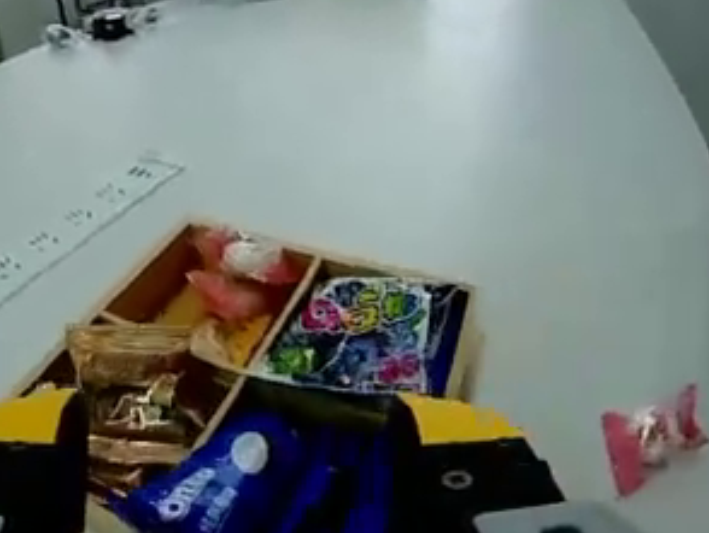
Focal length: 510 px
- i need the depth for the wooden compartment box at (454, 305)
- That's 0.283m.
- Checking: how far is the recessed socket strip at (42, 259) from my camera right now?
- Looks like 0.350m.
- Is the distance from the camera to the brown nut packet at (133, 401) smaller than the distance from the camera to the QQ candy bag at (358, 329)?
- yes
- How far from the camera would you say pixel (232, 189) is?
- The camera is 0.443m from pixel (232, 189).
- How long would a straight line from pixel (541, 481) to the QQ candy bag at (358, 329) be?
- About 0.164m apart.
